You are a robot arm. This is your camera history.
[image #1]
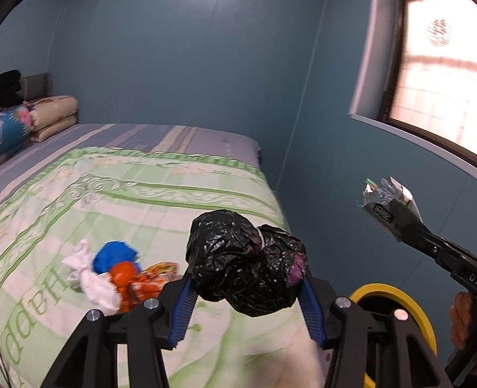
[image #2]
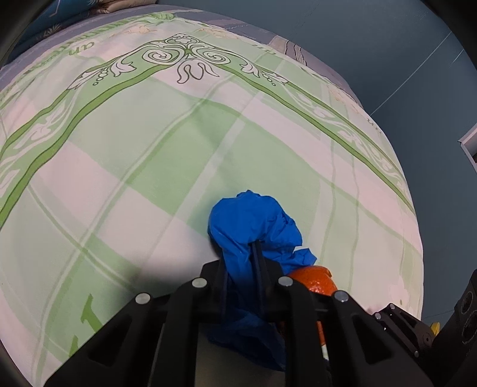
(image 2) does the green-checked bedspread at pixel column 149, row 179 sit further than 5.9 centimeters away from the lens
yes
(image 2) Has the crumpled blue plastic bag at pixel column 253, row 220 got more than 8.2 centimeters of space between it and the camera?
yes
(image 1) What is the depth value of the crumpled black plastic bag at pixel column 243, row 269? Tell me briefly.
Around 9.4 centimeters.
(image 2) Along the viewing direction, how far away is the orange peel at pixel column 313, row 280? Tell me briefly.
Roughly 10.2 centimeters from the viewpoint.
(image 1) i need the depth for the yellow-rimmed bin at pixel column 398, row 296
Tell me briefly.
Depth: 32.1 centimeters.
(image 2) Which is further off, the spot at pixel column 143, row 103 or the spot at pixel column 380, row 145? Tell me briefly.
I think the spot at pixel column 380, row 145.
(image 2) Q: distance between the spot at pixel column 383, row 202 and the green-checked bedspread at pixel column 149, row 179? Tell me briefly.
Roughly 29.9 centimeters in a straight line.
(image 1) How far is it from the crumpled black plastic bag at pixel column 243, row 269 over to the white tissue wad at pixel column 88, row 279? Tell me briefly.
Approximately 28.1 centimeters.
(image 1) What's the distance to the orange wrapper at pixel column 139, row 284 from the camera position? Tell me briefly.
22.1 centimeters.
